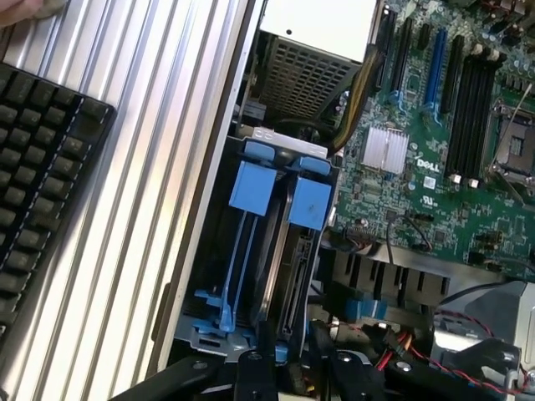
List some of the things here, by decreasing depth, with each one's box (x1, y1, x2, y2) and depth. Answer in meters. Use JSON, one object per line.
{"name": "green motherboard", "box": [335, 0, 535, 282], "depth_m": 0.350}
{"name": "silver heatsink", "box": [362, 127, 409, 175], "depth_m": 0.333}
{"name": "black keyboard", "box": [0, 63, 115, 346], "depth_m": 0.278}

